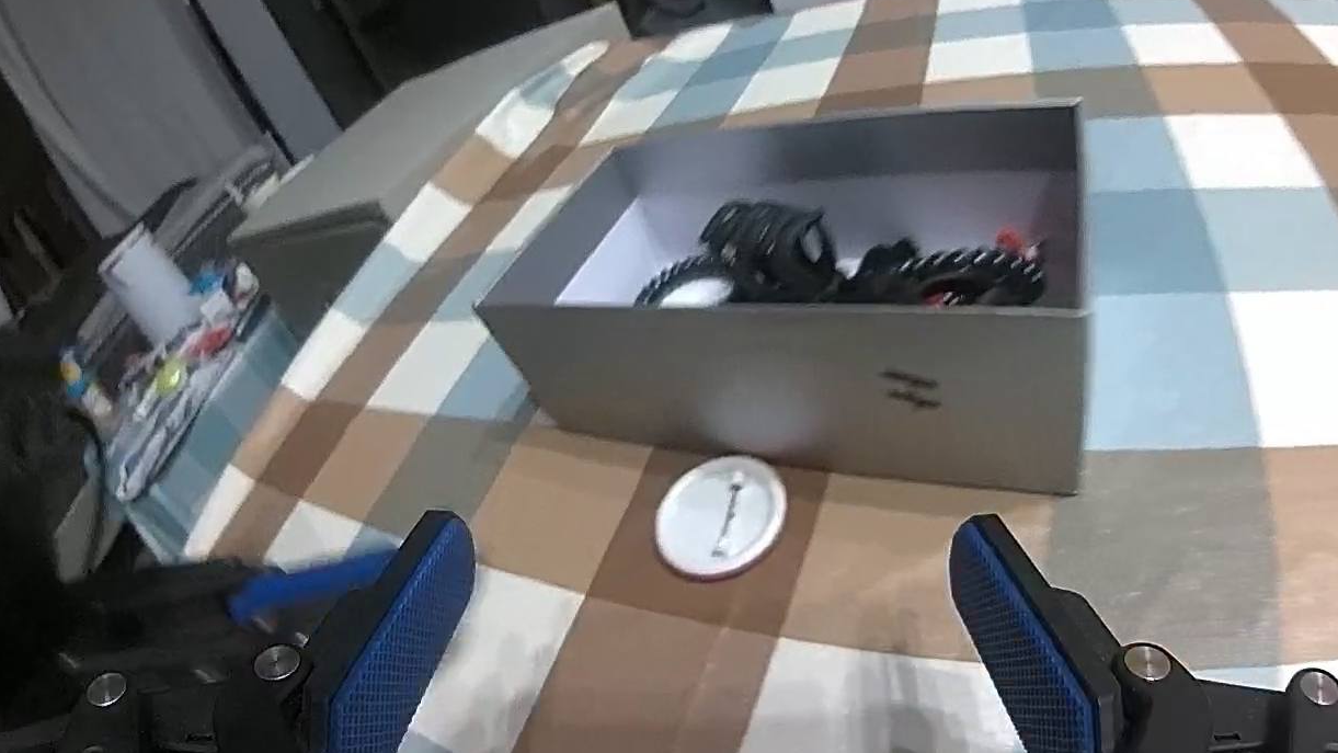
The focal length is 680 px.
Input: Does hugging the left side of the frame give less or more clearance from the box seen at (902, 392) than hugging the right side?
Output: More
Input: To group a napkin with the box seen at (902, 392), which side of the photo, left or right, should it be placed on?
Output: Right
